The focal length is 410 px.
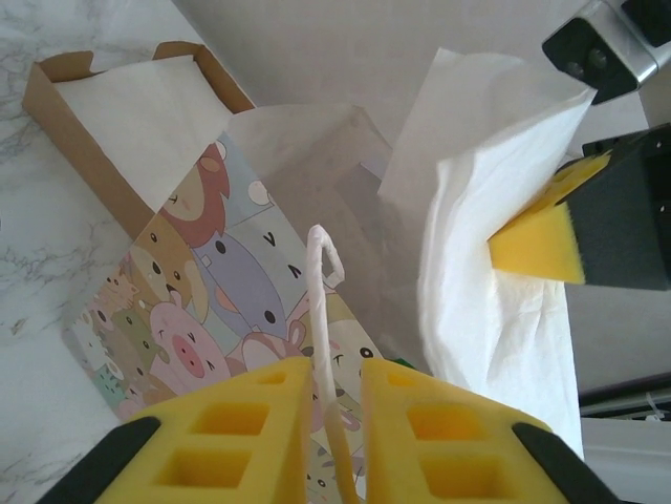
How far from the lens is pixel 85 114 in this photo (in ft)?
1.25

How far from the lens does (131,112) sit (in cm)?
41.7

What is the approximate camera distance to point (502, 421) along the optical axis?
64 mm

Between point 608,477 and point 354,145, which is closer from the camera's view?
point 354,145

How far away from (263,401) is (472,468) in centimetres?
3.5

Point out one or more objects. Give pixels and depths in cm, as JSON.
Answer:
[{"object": "brown cardboard box", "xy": [63, 105], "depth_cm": 34.9}]

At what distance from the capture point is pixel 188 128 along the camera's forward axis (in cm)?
46.3

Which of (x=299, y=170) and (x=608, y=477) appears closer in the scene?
(x=299, y=170)

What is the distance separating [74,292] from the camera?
1.120ft

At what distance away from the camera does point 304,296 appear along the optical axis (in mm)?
159

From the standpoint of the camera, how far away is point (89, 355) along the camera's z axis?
30.2 cm

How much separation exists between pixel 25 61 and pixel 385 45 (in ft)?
1.38

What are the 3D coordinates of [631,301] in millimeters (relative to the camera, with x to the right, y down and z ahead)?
(391, 68, 534)

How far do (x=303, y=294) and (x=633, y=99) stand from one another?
512 millimetres

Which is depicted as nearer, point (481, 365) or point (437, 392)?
point (437, 392)

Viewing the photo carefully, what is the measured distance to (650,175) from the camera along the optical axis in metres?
0.16

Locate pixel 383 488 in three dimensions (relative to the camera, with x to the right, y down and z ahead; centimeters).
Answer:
(0.7, 3.5, 5.9)

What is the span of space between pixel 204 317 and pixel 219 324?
0.01 meters
